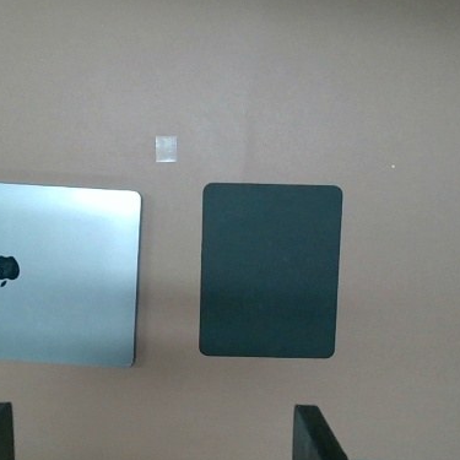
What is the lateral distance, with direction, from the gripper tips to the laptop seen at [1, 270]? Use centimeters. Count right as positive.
-20.5

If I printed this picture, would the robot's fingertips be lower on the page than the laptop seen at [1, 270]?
yes

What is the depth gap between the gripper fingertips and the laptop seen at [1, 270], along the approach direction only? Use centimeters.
39.4

